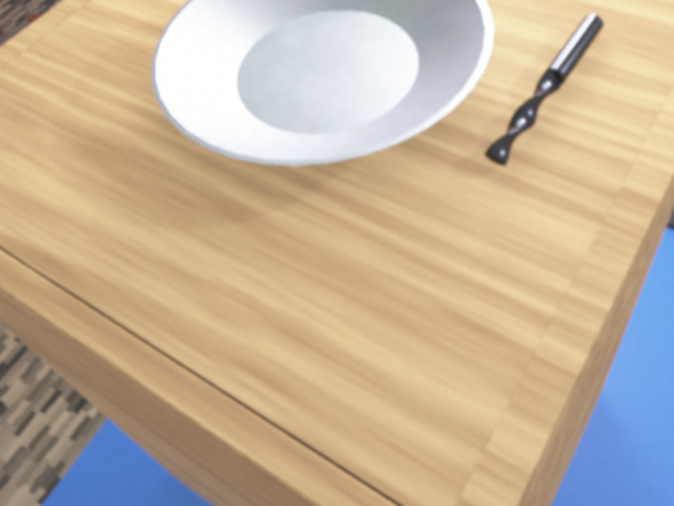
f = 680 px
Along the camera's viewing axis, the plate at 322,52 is 35.5 cm out.
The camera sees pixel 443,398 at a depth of 24.6 cm.
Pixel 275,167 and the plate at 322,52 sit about 7.8 cm from each other.
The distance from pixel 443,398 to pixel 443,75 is 15.6 cm.
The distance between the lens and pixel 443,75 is 31.9 cm.
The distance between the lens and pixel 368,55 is 34.8 cm.
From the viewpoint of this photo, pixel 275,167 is 31.9 cm away.
